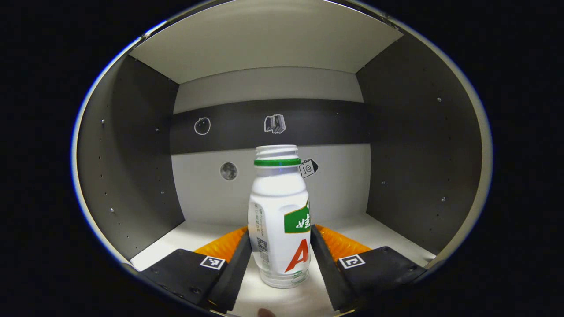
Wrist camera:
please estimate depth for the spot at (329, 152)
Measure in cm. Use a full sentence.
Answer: The distance from the camera to the spot at (329, 152) is 31.3 cm.
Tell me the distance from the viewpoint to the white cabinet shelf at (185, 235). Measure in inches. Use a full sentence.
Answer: The camera sees the white cabinet shelf at (185, 235) at a depth of 9.3 in.
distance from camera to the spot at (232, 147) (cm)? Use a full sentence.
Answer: The spot at (232, 147) appears at a camera distance of 30.2 cm.
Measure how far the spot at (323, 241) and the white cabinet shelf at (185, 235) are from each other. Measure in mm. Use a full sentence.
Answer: Going straight from the spot at (323, 241) to the white cabinet shelf at (185, 235) covers 328 mm.
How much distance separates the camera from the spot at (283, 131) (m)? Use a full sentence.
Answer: The spot at (283, 131) is at a depth of 0.305 m.
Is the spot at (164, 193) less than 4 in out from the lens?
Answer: No
